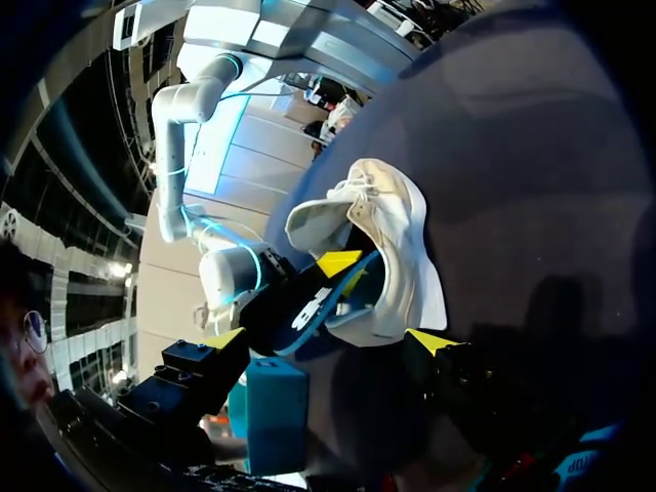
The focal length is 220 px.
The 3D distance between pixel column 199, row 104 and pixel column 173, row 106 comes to 7.3 cm.
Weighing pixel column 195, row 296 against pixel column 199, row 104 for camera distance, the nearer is pixel column 199, row 104.
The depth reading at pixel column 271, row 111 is 258.7 cm.
